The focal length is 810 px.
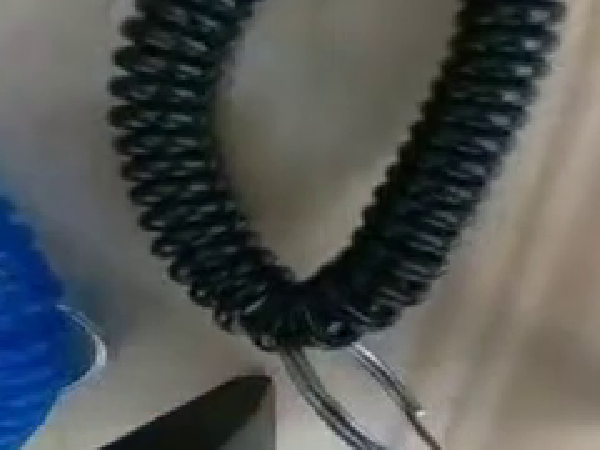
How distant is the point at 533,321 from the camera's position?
4.09 inches

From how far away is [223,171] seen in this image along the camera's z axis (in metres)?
0.10

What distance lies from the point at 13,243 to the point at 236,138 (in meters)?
0.03

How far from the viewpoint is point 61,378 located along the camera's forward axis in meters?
0.11

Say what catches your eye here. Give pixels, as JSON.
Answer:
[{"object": "black coiled ring", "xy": [343, 101]}]

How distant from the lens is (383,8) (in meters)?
0.09

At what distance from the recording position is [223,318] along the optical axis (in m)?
0.10

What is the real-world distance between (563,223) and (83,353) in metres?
0.06

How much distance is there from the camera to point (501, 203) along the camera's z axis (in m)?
0.10

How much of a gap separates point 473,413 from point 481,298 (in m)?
0.02

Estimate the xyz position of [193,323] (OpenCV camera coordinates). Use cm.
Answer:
(-1.4, 1.3, 10.9)

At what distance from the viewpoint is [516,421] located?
0.11m

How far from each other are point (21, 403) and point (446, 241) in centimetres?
5.6

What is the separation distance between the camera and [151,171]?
9.6 cm

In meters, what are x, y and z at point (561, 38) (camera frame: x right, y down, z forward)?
(0.029, -0.021, 0.091)
